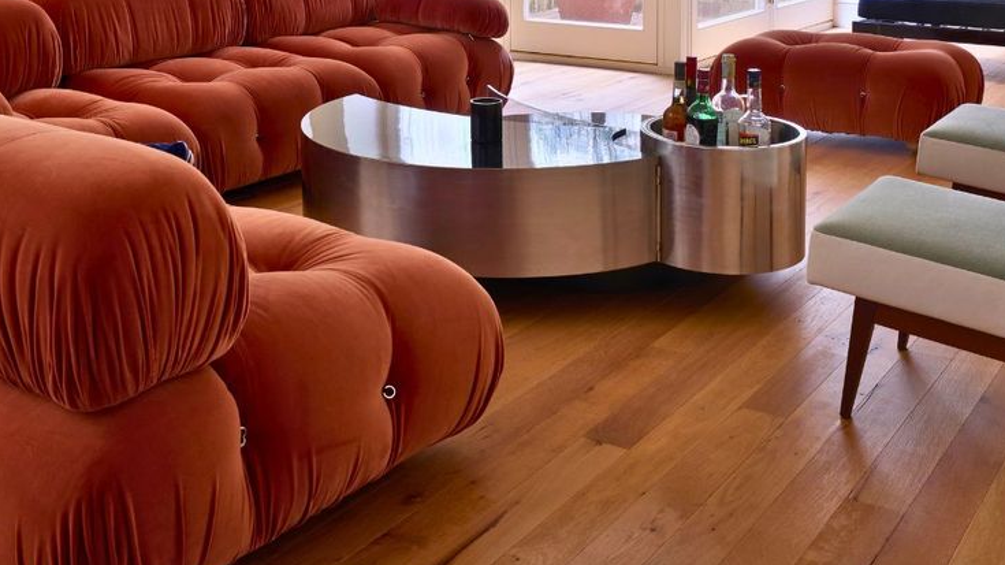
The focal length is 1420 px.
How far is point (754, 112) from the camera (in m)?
3.842
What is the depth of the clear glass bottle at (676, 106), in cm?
391.0
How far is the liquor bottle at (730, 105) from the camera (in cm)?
383.6
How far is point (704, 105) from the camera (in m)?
3.801
